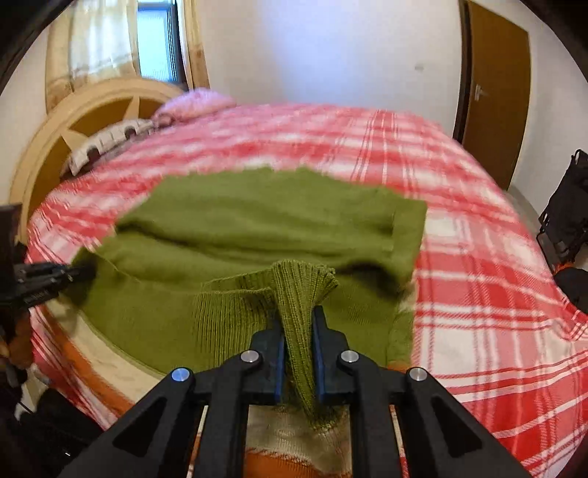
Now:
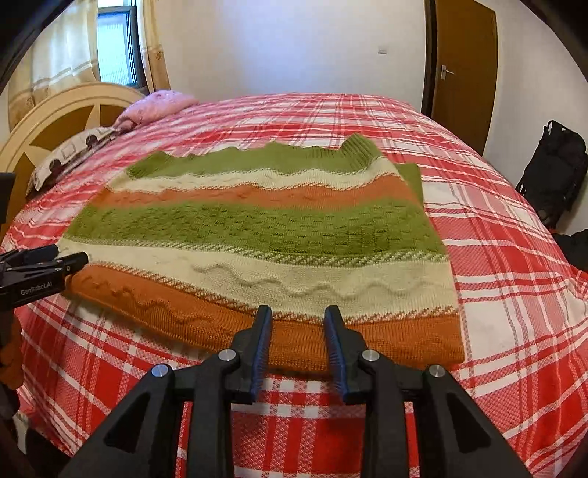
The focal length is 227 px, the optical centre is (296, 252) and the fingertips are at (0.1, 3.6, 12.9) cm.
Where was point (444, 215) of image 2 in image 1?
[440, 249]
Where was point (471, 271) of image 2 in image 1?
[450, 301]
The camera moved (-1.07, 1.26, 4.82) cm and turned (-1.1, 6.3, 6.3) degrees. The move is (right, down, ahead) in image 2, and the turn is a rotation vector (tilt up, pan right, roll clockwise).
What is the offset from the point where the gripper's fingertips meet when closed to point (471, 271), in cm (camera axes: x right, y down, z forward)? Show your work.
Match in image 1: (450, 301)
Lens distortion: too large to triangulate
Depth by eye: about 13.9 cm
Right of the camera: about 13.8 cm
Down from the camera: about 1.4 cm
From the fingertips = (right, down, depth) - fingertips = (13.8, 1.4, 13.9) - (0.1, 3.6, 12.9) = (13.7, -2.2, 1.0) cm
Would closing now pinch that exact spot? no
